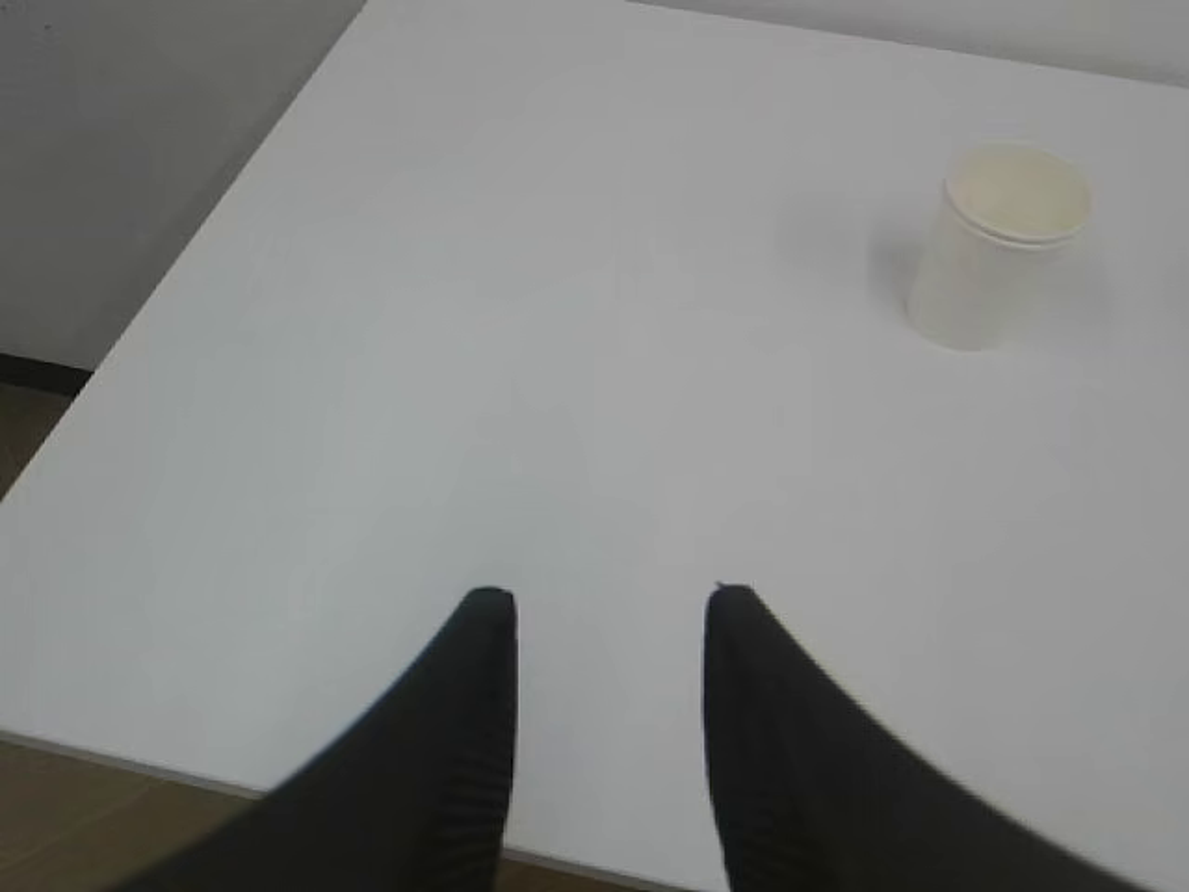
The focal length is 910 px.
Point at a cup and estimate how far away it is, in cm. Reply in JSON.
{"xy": [1013, 209], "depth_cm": 46.8}
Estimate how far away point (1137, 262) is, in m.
0.53
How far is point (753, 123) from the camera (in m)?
0.60
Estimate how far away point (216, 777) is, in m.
0.33
